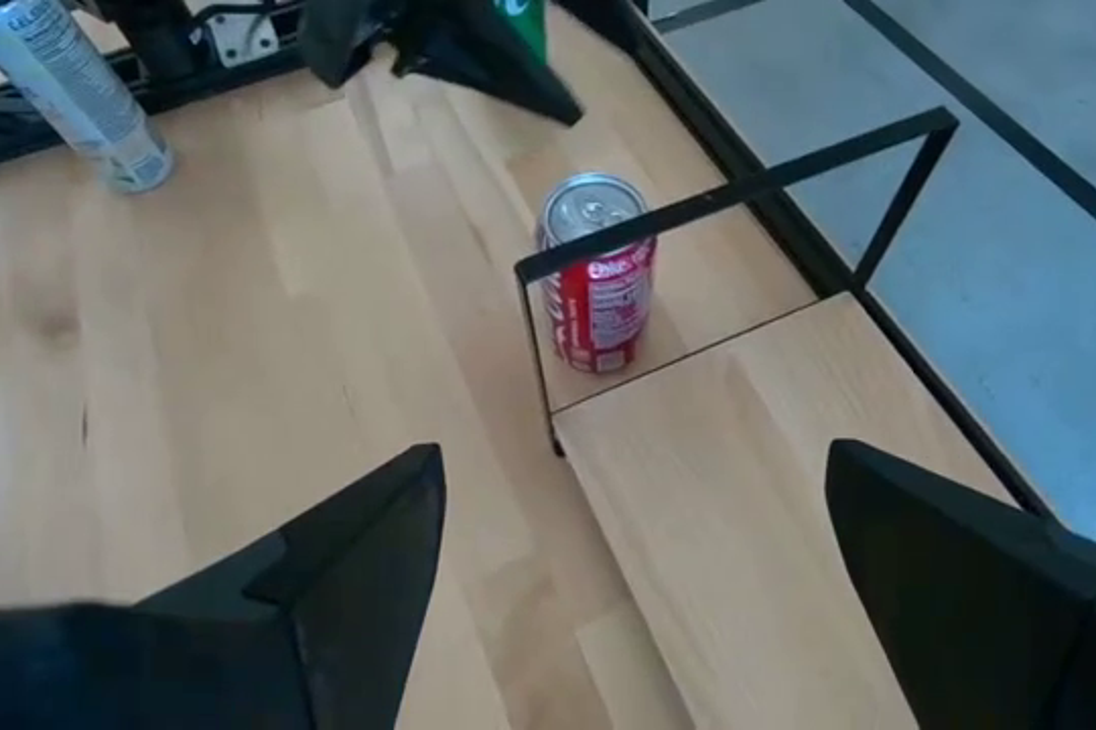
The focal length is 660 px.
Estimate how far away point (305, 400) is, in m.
0.428
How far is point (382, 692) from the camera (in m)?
0.081
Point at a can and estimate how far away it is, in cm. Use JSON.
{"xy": [29, 37], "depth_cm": 40.7}
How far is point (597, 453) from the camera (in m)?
0.355
